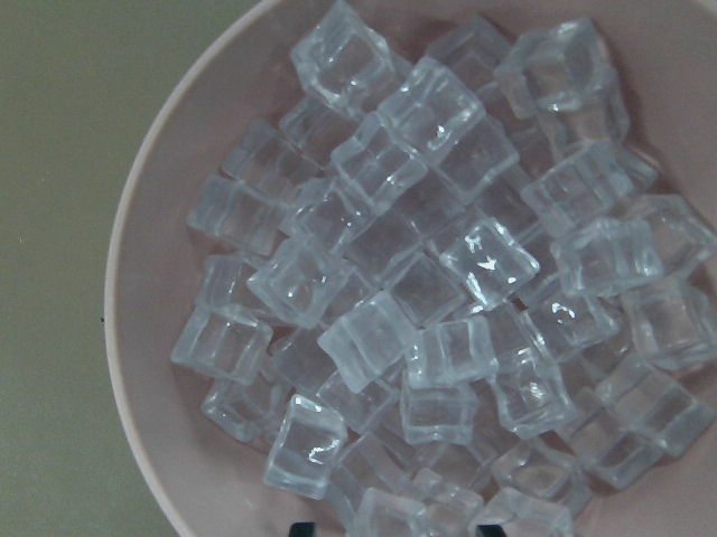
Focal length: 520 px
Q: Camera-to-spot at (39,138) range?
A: 27.3 cm
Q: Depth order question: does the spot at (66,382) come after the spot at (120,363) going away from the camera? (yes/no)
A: Yes
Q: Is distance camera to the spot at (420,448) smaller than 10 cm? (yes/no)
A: No
